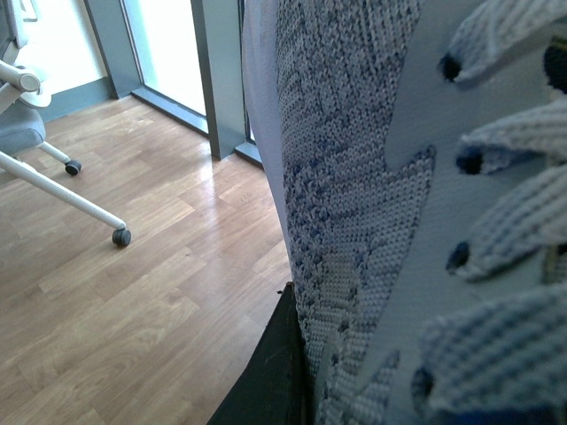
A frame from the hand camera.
The floor seen at (134, 302) is at a depth of 905 millimeters.
Looking through the camera, pixel (42, 385) is about 745 millimeters away.
The range from the camera to pixel (162, 337) is 829 millimeters.
